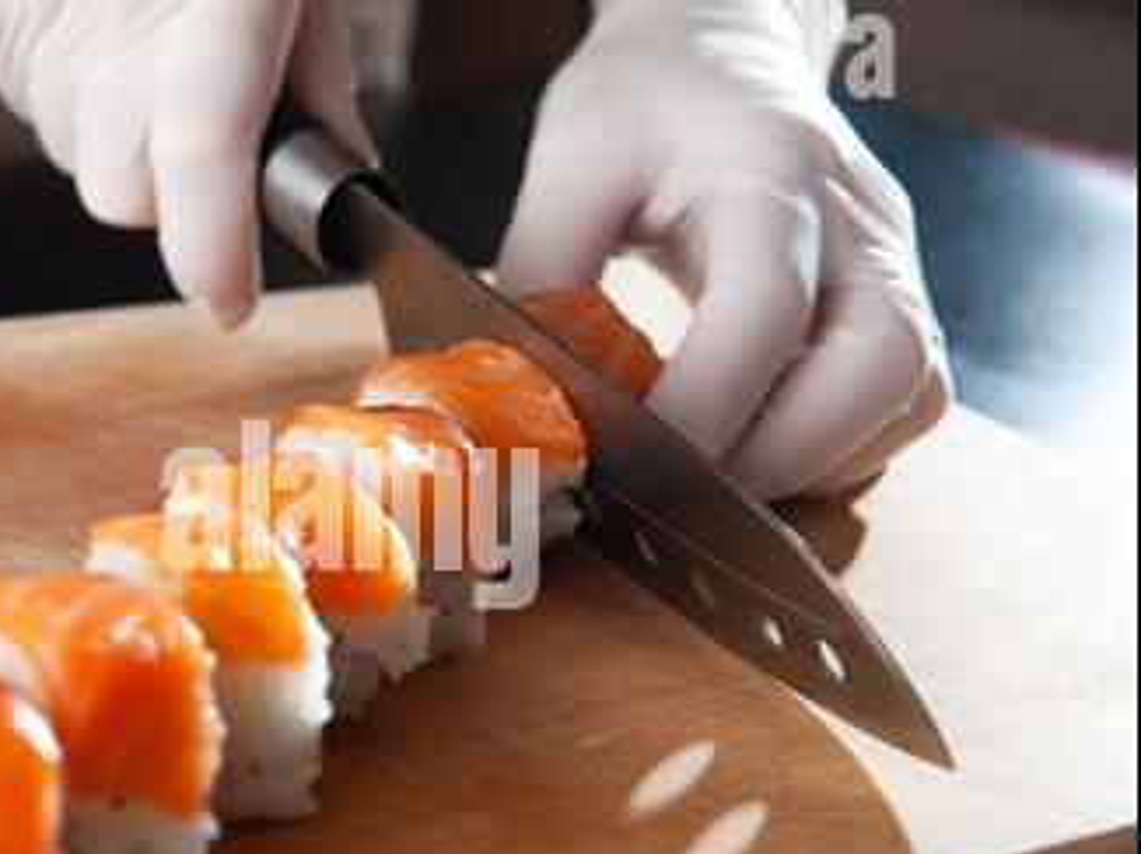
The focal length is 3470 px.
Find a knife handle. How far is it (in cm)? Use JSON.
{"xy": [313, 187], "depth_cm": 68.5}
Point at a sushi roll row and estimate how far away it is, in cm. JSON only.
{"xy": [173, 670], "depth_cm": 50.7}
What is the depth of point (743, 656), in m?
0.613
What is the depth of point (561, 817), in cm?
55.6
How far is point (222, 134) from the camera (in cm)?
68.2
